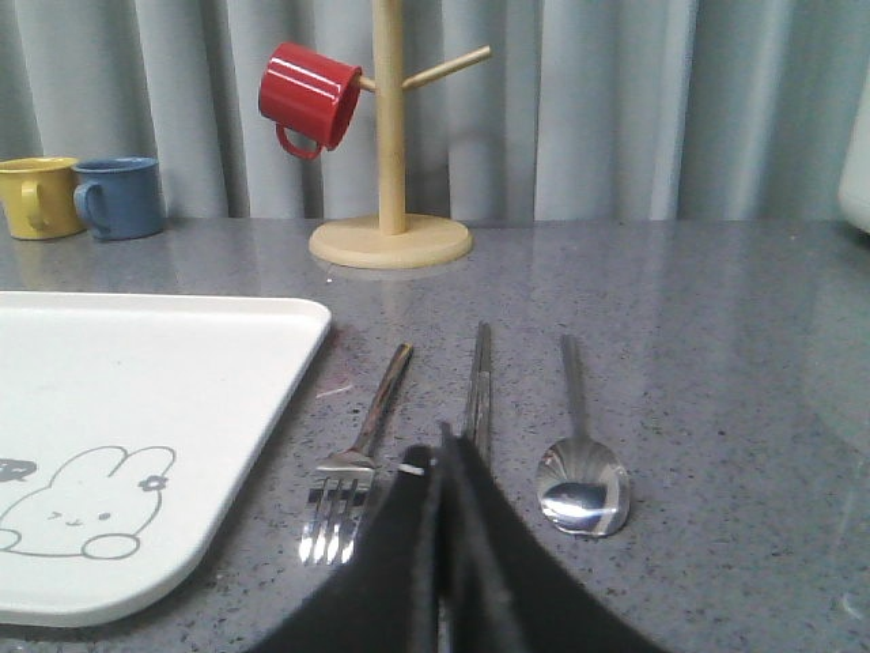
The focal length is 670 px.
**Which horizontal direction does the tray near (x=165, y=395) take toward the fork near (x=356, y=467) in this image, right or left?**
right

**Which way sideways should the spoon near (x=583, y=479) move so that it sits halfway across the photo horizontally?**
left

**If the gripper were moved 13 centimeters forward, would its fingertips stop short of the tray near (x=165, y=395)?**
yes

